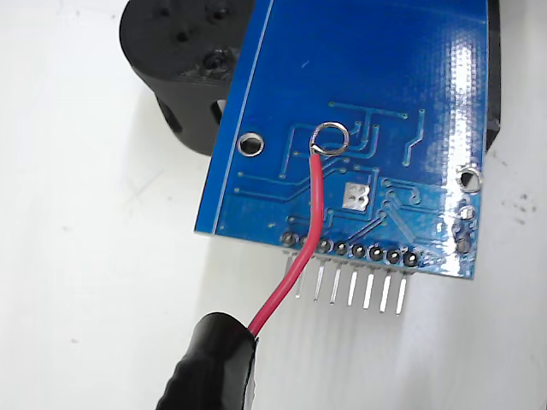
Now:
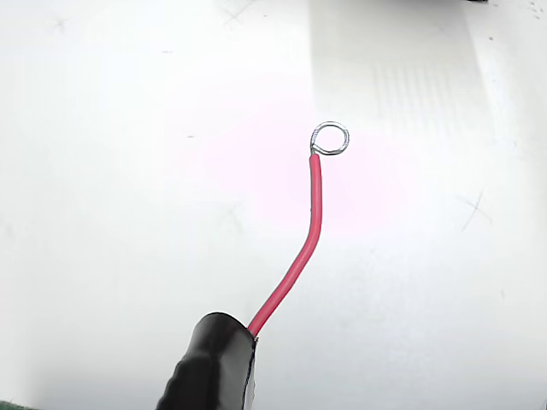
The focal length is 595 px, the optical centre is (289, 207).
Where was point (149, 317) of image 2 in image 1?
out of view
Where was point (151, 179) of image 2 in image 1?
[42, 381]
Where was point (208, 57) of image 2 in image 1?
[104, 249]
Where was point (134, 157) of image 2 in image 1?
[30, 353]
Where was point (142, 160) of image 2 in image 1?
[36, 357]
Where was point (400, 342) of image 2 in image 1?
out of view
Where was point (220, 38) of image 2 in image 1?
[120, 223]
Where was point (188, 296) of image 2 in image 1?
out of view
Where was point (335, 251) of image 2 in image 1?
out of view
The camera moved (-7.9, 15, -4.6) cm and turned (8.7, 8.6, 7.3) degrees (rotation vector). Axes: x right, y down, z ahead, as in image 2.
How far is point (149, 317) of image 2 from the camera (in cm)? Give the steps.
Same point in image 1: out of view, so can't triangulate
Estimated depth ≈ 23.1 cm
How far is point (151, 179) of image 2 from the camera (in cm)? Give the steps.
Same point in image 1: (42, 381)
Lens distortion: too large to triangulate
Estimated depth ≈ 26.0 cm
